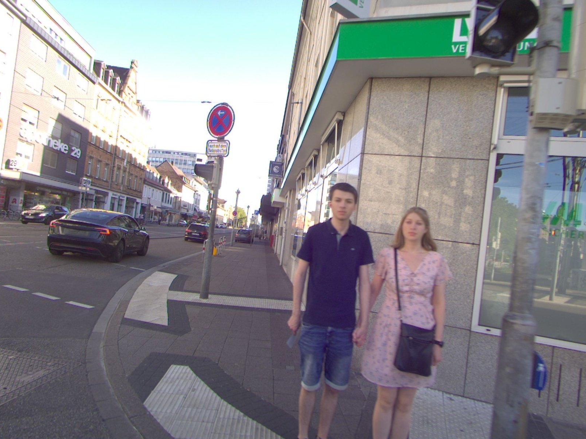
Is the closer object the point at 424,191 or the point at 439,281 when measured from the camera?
the point at 439,281

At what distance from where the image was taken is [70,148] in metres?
40.3

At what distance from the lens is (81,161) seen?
42.9m

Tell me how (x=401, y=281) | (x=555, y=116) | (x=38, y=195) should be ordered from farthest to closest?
(x=38, y=195)
(x=401, y=281)
(x=555, y=116)

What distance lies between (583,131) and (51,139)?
4380cm

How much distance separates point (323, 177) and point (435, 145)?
3042 mm

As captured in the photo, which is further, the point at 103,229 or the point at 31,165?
the point at 31,165

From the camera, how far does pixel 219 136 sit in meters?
7.06

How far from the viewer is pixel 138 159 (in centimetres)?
6138

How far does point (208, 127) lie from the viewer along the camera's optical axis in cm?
691

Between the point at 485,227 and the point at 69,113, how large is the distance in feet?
148

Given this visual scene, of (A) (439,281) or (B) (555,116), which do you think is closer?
(B) (555,116)

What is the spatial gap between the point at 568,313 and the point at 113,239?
10.1 meters

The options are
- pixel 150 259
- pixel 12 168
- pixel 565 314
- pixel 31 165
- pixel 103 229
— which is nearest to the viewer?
pixel 565 314

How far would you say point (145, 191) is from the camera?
219 feet

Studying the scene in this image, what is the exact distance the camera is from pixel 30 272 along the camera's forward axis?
7.78 m

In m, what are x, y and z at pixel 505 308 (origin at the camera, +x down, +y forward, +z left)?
(0.87, 3.63, -2.17)

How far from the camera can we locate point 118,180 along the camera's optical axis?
5357 centimetres

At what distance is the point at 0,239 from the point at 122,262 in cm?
542

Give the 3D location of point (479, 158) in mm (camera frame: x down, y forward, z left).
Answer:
(-613, 3789, -1963)

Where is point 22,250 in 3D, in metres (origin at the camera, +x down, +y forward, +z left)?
(0.89, 10.84, 8.02)

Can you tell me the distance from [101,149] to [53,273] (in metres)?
45.6

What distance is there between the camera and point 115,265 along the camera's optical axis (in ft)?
34.2
